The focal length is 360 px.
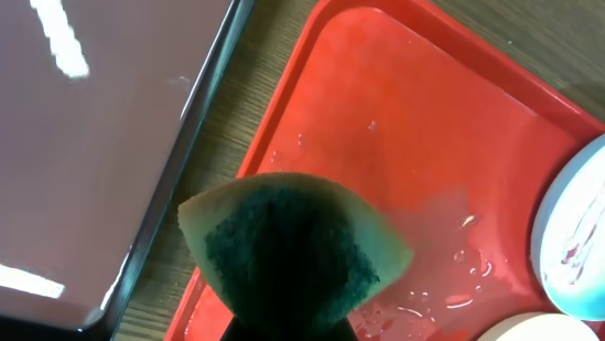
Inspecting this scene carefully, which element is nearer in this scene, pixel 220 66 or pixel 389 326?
pixel 220 66

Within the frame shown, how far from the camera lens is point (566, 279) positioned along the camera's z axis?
1.060 feet

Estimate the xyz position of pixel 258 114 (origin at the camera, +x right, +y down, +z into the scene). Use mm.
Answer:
(-28, -35, 223)

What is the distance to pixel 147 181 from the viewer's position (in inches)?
8.30

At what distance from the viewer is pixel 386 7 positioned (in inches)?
8.98

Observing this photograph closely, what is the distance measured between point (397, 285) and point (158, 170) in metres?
0.19

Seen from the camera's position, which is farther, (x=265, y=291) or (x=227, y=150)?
(x=227, y=150)

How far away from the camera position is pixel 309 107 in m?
0.23

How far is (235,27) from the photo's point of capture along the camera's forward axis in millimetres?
208

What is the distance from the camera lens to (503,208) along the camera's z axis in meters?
0.29

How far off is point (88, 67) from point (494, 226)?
1.012 ft

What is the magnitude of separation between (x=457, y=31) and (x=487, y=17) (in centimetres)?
4.1

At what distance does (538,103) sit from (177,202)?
0.27m

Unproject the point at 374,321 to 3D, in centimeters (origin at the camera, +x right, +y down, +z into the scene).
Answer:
(5.5, 11.7, 27.9)

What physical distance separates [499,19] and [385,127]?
0.386 feet

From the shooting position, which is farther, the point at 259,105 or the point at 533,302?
the point at 533,302

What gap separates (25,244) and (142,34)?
137 mm

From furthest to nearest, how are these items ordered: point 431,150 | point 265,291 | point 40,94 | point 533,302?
point 533,302 → point 431,150 → point 40,94 → point 265,291

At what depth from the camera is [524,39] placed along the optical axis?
0.27 metres

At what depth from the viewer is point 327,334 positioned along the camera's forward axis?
0.06 meters

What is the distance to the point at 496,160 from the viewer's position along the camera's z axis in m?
0.28

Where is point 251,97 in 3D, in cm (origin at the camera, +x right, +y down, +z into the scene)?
(-3.1, -4.5, 22.0)

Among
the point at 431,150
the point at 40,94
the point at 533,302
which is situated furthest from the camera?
the point at 533,302
